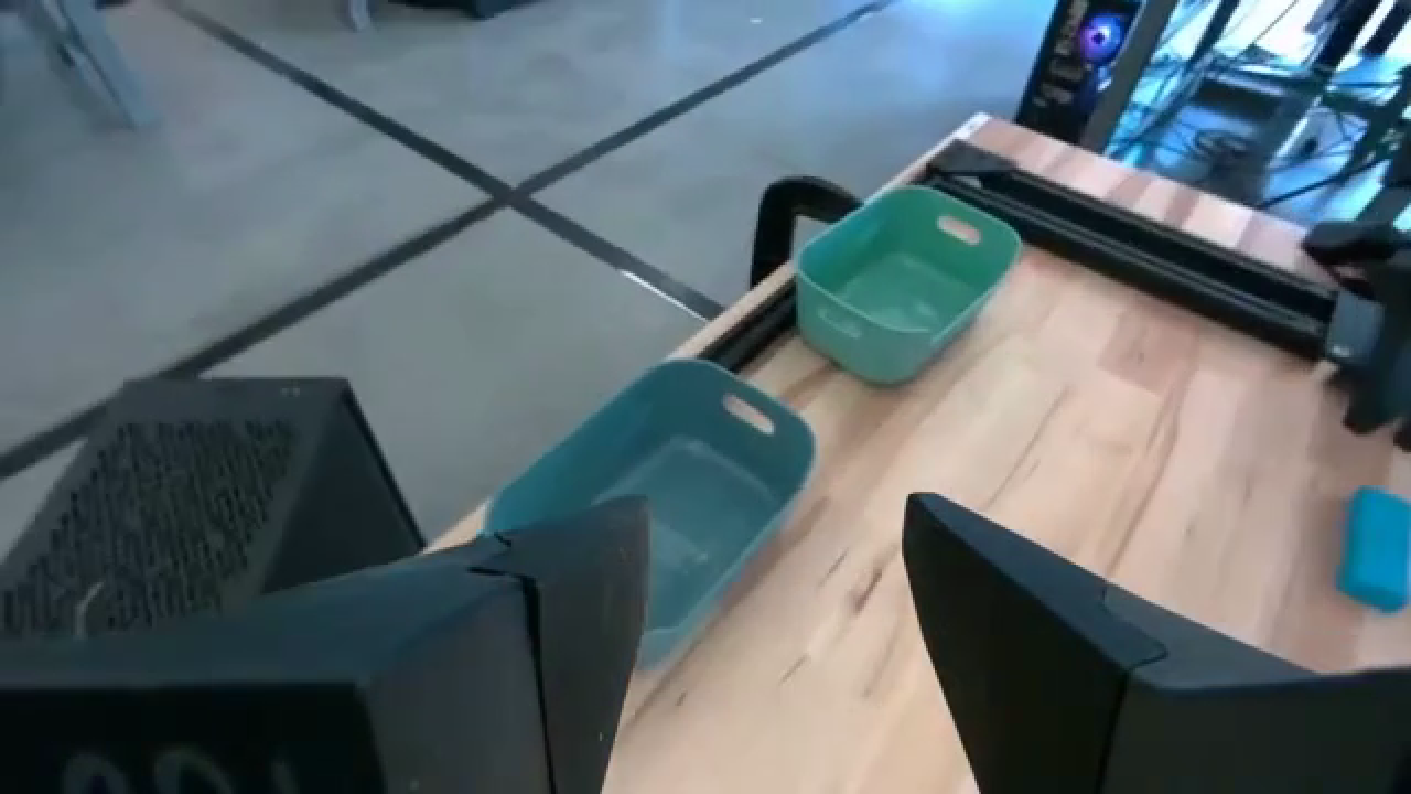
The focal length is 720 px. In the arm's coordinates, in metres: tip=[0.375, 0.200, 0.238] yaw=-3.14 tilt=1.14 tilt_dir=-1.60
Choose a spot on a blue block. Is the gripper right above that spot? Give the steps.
Blue block: pixel (1374, 576)
Where the gripper would land: below the picture
Error right in the picture ≈ 0.352 m
Error up in the picture ≈ 0.137 m
Picture right, in the arm's axes = (cos(yaw), sin(yaw)) = (cos(-3.14), sin(-3.14)) = (-1.000, -0.002)
Picture up, in the arm's axes = (-sin(yaw), cos(yaw)) = (0.002, -1.000)
Move = error right * picture right + error up * picture up = 0.352 * (-1.000, -0.002) + 0.137 * (0.002, -1.000) = (-0.352, -0.138) m
Goal = tip + move = (0.375, 0.200) + (-0.352, -0.138) = (0.023, 0.062) m
Length of the move = sqrt((-0.352)^2 + (-0.138)^2) = 0.378 m
Lined up (within 0.02 m)? 0.378 >= 0.02, so no
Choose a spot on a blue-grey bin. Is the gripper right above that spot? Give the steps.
Blue-grey bin: pixel (669, 448)
Where the gripper would land: below the picture
Error right in the picture ≈ -0.023 m
Error up in the picture ≈ 0.215 m
Picture right, in the arm's axes = (cos(yaw), sin(yaw)) = (cos(-3.14), sin(-3.14)) = (-1.000, -0.002)
Picture up, in the arm's axes = (-sin(yaw), cos(yaw)) = (0.002, -1.000)
Move = error right * picture right + error up * picture up = -0.023 * (-1.000, -0.002) + 0.215 * (0.002, -1.000) = (0.023, -0.215) m
Goal = tip + move = (0.375, 0.200) + (0.023, -0.215) = (0.398, -0.015) m
Length of the move = sqrt(0.023^2 + (-0.215)^2) = 0.216 m
Lined up (within 0.02 m)? 0.216 >= 0.02, so no
